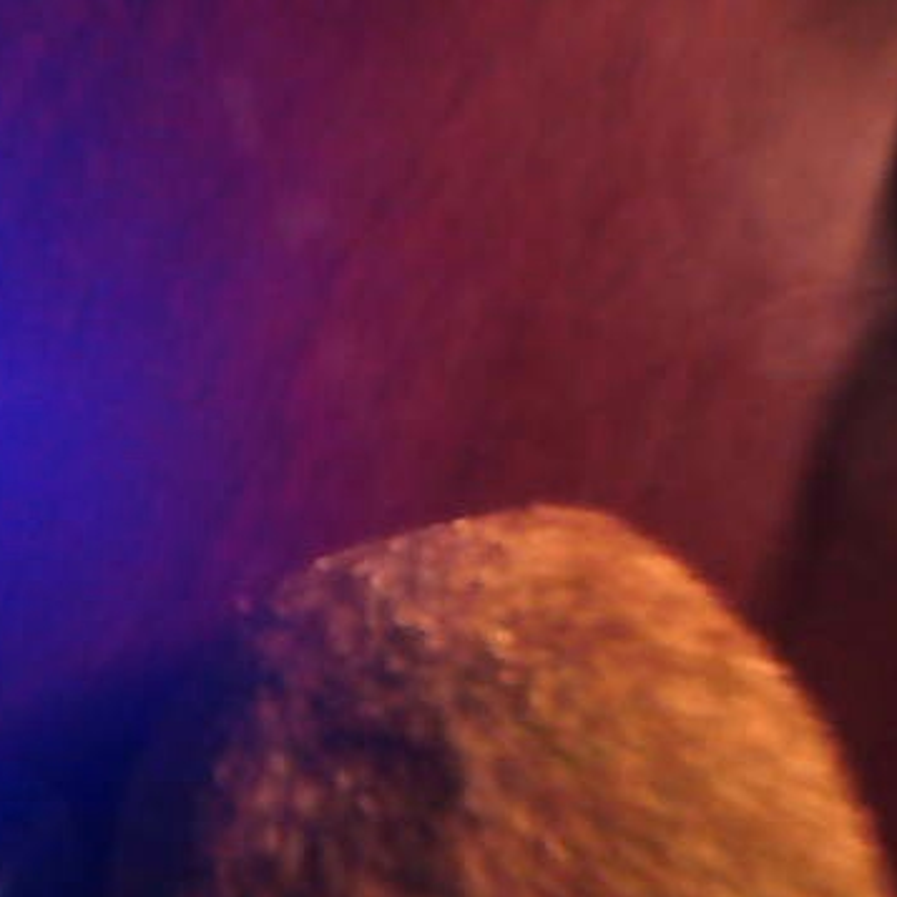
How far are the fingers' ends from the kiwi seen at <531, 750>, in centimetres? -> 0.5
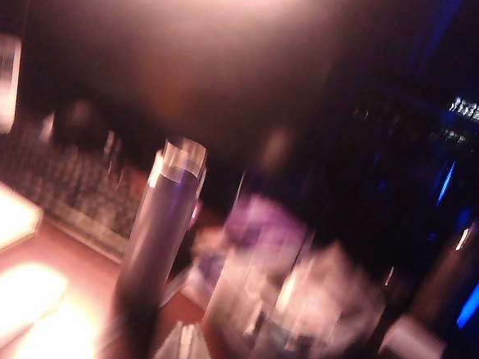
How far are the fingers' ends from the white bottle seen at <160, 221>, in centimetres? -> 36.9
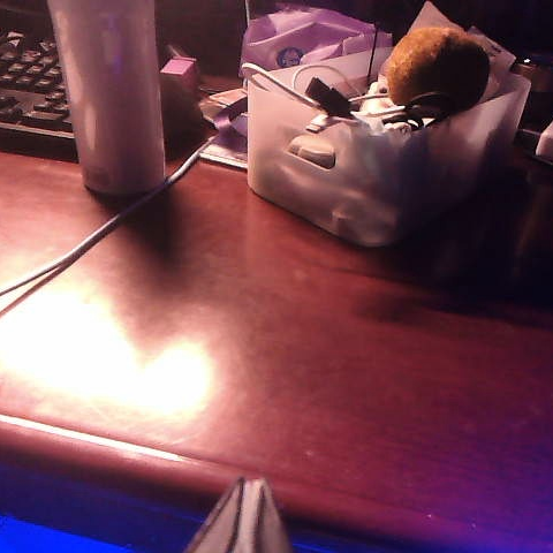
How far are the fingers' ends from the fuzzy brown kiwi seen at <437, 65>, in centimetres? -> 32.0
